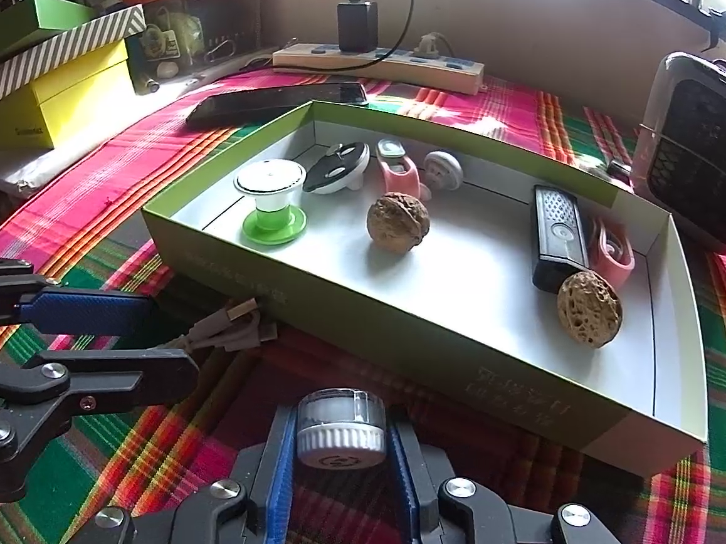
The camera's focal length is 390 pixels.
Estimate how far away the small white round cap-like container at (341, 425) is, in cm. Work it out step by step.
Real size ≈ 2.5 cm
Edges: (297, 428), (385, 428)
Size in the image = 385 − 297 = 88 px
Distance = focal length × real size ÷ size in the image = 390 × 2.5 ÷ 88 = 11.1 cm
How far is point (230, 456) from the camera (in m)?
0.124
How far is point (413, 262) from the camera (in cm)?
17.7
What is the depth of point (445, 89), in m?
0.354
